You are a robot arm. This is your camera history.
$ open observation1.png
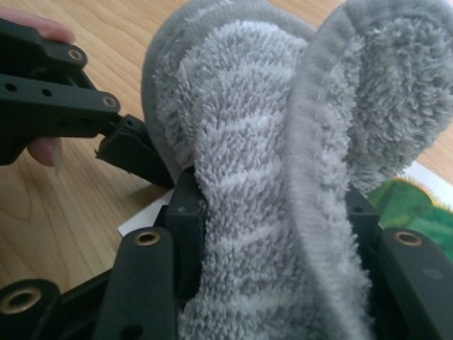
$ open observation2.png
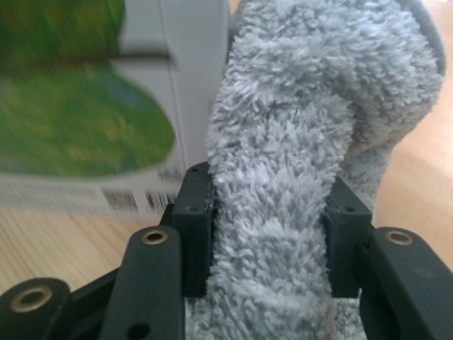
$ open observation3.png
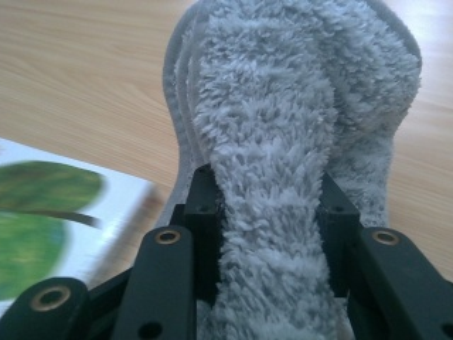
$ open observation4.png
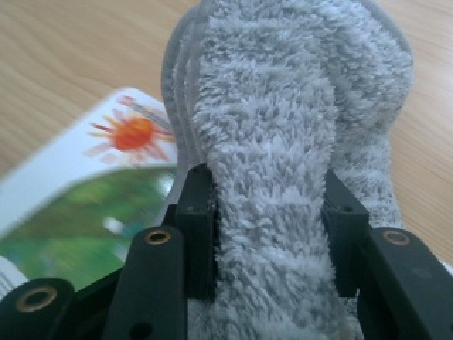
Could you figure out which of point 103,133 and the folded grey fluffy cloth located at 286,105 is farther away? Point 103,133.
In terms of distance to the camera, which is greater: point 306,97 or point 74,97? Point 74,97.
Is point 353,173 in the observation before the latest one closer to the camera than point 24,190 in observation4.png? Yes.
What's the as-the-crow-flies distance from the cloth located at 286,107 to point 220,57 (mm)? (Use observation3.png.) About 23 millimeters.
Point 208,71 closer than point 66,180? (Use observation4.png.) Yes.
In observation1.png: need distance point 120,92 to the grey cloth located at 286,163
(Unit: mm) About 153 millimeters.
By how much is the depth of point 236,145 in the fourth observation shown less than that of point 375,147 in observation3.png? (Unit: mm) 33 millimeters.
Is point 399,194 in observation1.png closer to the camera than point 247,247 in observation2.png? No.
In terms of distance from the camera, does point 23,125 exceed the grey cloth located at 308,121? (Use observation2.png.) Yes.
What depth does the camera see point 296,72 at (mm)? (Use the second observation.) About 74 millimeters.
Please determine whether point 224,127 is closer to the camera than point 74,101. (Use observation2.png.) Yes.
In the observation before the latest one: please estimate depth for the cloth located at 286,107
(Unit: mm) About 82 millimeters.
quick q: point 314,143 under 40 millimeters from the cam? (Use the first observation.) No.
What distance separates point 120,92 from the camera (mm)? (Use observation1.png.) About 191 millimeters.
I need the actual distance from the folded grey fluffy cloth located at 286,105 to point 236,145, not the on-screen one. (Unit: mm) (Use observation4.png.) About 17 millimeters.
